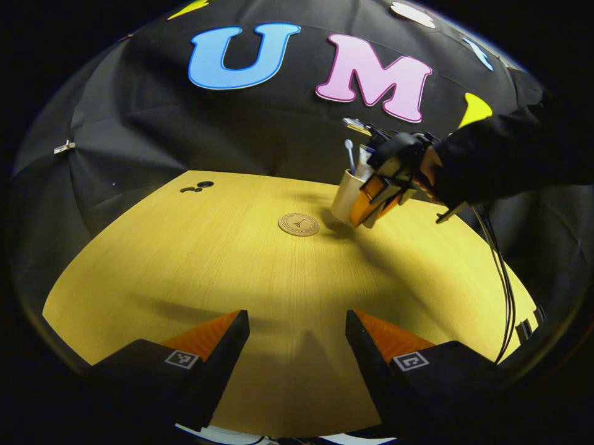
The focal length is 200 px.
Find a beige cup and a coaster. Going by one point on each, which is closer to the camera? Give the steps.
Beige cup: at (348, 190), depth ≈ 35.3 cm
Coaster: at (299, 224), depth ≈ 41.9 cm
Compare the depths: 35.3 < 41.9
Answer: beige cup
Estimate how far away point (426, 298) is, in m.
0.28
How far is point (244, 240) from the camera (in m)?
0.35
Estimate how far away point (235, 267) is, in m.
0.29
